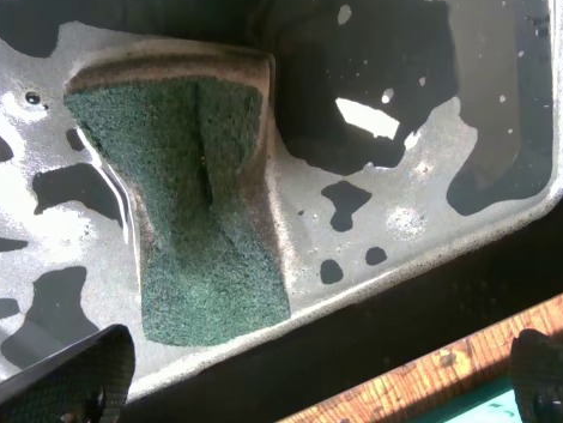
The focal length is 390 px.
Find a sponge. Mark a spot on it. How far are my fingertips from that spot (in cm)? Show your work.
Where the fingertips would meet: pixel (318, 346), depth ≈ 9.5 cm
Sponge: pixel (168, 100), depth ≈ 9.4 cm
Forward = object depth - fingertip depth = 9.4 - 9.5 = -0.1 cm
Right of the fingertips ≈ -3.6 cm
Down from the fingertips ≈ -6.0 cm
Straight-line distance = √(forward² + right² + down²) = √((-0.1)² + (-3.6)² + (-6.0)²) = 7.0 cm
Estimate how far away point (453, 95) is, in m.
0.140
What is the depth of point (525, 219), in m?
0.180
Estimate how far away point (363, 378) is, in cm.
15.5
